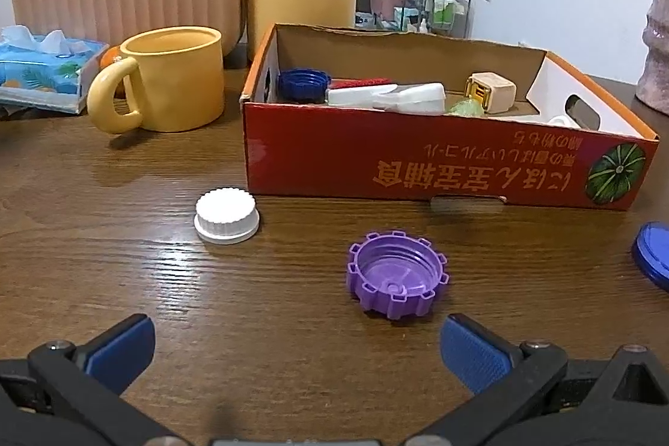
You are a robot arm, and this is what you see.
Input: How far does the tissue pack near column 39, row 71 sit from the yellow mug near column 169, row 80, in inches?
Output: My estimate is 6.4 inches.
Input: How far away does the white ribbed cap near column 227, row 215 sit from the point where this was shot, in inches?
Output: Approximately 10.7 inches.
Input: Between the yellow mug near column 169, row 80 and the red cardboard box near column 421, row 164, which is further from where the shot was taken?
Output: Probably the yellow mug.
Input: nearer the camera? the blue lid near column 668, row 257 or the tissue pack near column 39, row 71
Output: The blue lid is the nearer one.
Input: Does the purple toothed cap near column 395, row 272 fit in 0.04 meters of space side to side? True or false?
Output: false
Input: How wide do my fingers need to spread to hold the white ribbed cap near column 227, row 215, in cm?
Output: Just about 4.1 centimeters.
